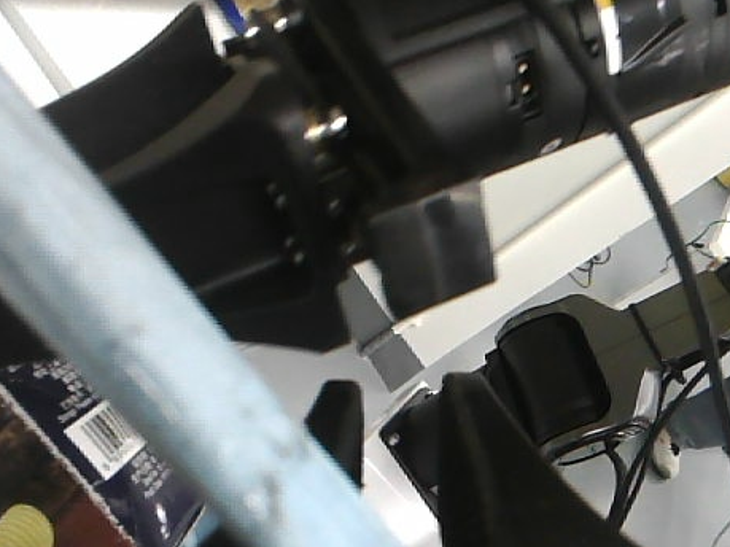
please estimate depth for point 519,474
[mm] ~87mm
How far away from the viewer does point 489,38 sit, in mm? ~178mm
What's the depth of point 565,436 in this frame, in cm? ~50.1cm
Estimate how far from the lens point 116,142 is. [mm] ~217mm
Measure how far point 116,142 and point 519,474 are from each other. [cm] ~16.6cm
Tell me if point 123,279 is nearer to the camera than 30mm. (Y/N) N
